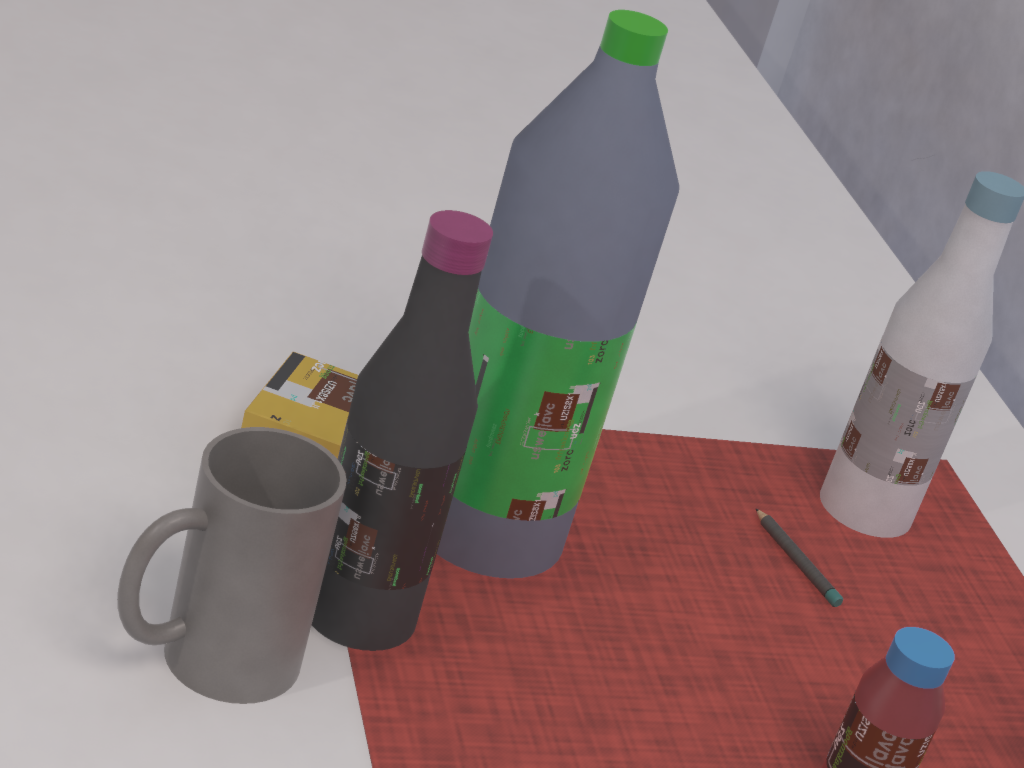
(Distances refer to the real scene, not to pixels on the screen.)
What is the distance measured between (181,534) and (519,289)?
226 millimetres

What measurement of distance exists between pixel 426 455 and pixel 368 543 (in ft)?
0.19

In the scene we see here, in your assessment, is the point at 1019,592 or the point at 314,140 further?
the point at 314,140

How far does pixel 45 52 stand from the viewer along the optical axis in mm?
1491

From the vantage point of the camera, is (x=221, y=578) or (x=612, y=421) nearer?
(x=221, y=578)

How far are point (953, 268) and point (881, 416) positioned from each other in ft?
0.33

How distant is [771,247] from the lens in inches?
59.68

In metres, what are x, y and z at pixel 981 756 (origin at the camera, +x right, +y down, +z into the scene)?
(0.250, 0.199, 1.039)

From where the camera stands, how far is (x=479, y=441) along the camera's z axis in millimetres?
1028

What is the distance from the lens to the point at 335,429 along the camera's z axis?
1.10m

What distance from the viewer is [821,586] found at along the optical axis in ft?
3.70

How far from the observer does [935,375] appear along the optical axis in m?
1.14

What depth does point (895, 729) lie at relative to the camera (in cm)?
93.8

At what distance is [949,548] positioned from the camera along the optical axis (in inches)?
47.50

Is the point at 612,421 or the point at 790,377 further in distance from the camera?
the point at 790,377

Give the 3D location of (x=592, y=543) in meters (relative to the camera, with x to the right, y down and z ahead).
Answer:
(0.046, 0.091, 1.117)

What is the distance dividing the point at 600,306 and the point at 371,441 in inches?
5.52
